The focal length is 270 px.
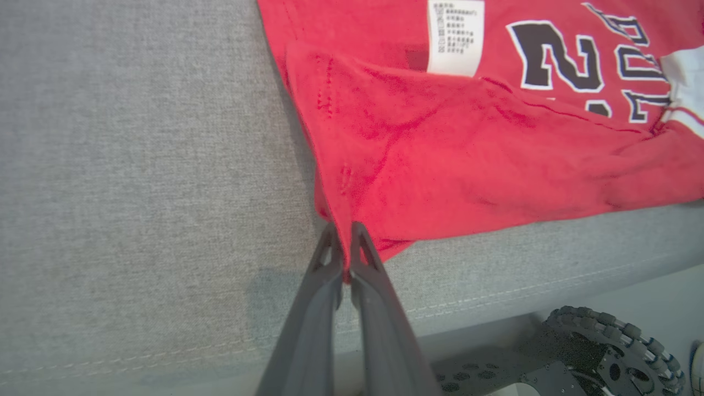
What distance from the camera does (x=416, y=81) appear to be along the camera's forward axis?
12.7cm

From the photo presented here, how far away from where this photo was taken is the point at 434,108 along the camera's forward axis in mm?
135

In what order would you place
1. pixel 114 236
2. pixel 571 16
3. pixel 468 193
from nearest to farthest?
1. pixel 114 236
2. pixel 468 193
3. pixel 571 16

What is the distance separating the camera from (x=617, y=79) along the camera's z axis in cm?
17.4

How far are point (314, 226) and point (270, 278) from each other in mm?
31

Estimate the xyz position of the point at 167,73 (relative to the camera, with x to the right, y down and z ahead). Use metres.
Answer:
(-0.082, -0.061, 0.117)

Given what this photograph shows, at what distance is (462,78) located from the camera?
132 millimetres

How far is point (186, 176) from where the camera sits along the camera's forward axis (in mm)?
115

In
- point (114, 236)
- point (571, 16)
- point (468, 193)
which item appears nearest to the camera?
point (114, 236)

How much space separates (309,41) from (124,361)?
17.1cm

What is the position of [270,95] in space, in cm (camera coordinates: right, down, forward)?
(-3.9, -5.4, 12.6)

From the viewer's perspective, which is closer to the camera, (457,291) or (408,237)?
(408,237)

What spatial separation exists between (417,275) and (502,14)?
16.1 cm

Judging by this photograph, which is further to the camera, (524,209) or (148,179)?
(524,209)

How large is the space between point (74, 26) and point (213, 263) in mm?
123

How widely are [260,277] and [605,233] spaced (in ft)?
0.750

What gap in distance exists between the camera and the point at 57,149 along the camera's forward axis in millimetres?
105

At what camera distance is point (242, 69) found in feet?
0.407

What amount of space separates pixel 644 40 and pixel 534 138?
13.8 cm

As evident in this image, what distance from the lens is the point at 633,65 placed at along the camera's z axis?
0.581ft

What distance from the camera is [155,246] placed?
0.364 feet

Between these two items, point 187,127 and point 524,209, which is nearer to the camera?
point 187,127

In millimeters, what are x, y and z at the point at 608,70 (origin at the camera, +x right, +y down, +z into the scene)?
(172, -94, 172)
